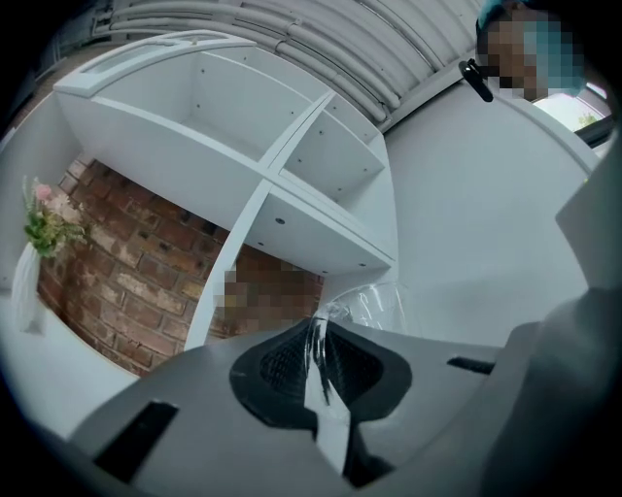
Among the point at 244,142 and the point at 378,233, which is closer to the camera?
the point at 378,233

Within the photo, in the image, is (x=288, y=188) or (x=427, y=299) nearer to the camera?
(x=288, y=188)

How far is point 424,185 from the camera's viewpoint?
0.656 meters

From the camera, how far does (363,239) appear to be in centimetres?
24.0

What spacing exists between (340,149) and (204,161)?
15.35 inches

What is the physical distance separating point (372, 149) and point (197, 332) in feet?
2.472

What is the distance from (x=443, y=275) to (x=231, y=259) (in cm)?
65.6

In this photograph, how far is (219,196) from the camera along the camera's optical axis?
222 millimetres

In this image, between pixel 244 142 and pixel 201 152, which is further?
pixel 244 142

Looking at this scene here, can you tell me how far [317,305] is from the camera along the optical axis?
0.506 m

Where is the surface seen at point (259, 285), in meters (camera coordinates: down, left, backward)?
(0.119, 0.159, -0.420)

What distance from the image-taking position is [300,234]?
0.243 metres

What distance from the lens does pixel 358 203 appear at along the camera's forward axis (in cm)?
46.2

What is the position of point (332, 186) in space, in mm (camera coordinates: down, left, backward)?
(-235, -79, -548)

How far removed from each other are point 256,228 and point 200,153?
0.493ft

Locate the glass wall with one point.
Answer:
(375, 300)

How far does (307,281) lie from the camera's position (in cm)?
51.0

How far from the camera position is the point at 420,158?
2.411ft
